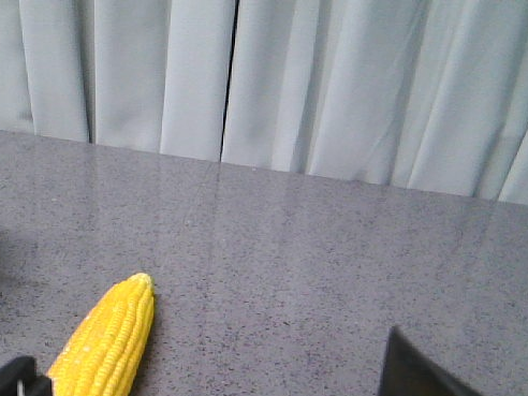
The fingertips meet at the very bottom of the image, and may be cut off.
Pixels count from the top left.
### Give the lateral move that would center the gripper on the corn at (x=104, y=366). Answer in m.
Left by 0.065 m.

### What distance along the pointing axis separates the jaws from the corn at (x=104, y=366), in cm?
18.0 cm.

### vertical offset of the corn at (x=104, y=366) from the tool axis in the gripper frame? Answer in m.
Down by 0.113 m.

